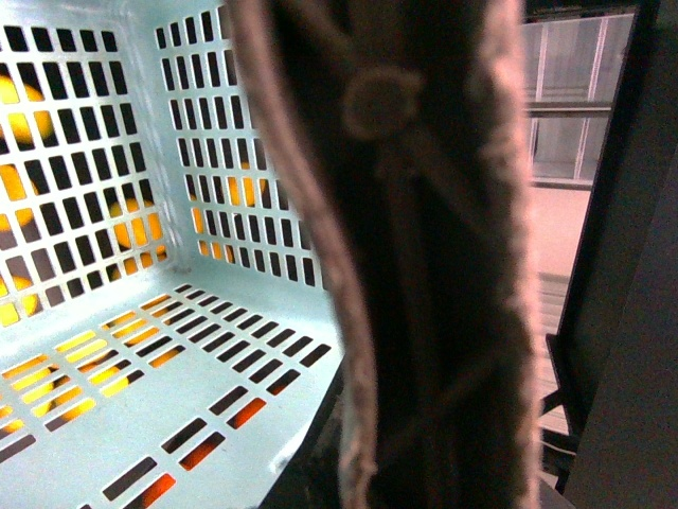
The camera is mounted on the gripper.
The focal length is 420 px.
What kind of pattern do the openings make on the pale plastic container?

Rows of rectangular slots

What is the depth value of the point at [192, 162] in centimetres? Roughly is fine.

30cm.

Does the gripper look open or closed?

It's not possible to tell, because the photo doesn't clearly show both fingers.

camera to the point at [110, 106] longer than camera to the basket floor at [127, 425]? (Y/N)

Y.

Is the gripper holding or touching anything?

Nothing can be seen in its grip, though the big dark blurry shape up close hides much of the view.

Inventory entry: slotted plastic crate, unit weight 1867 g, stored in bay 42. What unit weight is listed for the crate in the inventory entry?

1867 g

